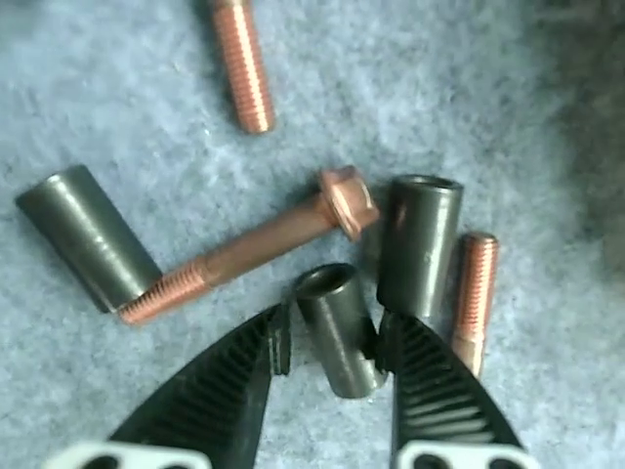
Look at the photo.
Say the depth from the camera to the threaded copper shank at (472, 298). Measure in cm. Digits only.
12.3

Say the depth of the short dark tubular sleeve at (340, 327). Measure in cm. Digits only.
11.4

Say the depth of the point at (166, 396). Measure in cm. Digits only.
8.6

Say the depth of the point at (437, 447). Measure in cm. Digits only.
7.5

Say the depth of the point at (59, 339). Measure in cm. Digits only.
12.8

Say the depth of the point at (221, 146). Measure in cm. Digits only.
11.2

